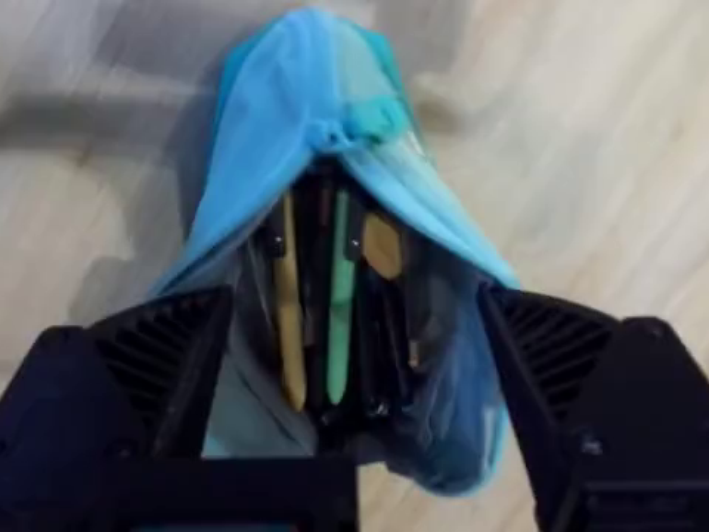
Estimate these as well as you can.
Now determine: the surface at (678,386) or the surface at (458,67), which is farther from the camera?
The surface at (458,67).
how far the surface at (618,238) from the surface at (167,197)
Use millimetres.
266 mm.
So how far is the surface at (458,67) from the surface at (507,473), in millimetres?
269 mm.
